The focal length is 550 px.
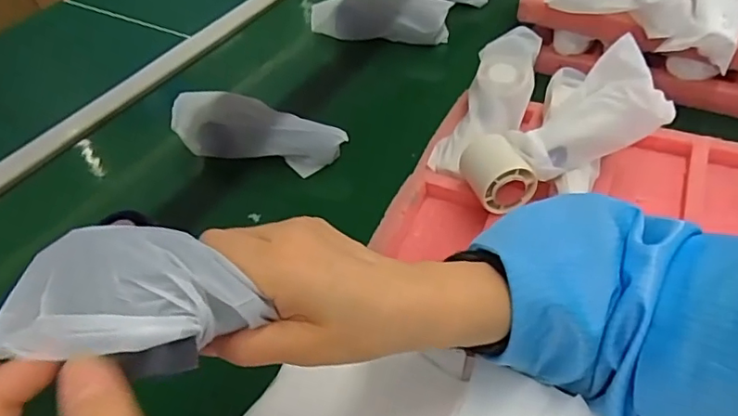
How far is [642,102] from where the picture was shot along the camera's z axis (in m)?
0.474

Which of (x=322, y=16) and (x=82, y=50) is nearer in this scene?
(x=322, y=16)

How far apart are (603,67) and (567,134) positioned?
3.47 inches

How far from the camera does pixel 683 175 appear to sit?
0.558m

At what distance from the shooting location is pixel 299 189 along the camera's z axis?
0.651m

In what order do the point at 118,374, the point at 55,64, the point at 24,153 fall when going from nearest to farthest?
the point at 118,374 < the point at 24,153 < the point at 55,64

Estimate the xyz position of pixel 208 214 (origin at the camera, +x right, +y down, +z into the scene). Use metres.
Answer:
(-0.186, 0.007, 0.632)

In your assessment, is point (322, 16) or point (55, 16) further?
point (55, 16)

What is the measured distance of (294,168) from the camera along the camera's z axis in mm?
606

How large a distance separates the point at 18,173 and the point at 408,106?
0.528m

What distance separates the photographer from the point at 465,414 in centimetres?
36.8

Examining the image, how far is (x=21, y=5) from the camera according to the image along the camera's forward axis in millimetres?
1813

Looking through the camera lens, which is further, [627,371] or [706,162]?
[706,162]

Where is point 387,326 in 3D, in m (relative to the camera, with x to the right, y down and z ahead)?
(0.009, 0.060, 0.279)

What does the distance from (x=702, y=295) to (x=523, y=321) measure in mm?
96

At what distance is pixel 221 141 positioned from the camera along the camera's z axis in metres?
0.600

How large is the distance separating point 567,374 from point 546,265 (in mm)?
75

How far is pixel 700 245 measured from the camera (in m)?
0.347

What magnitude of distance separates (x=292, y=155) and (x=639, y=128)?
0.341m

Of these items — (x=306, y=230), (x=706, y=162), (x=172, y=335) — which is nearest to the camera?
(x=172, y=335)

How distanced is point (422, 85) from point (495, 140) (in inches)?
13.60

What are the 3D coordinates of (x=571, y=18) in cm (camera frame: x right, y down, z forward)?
(23.4, -21.9, 63.3)

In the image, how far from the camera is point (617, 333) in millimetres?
335
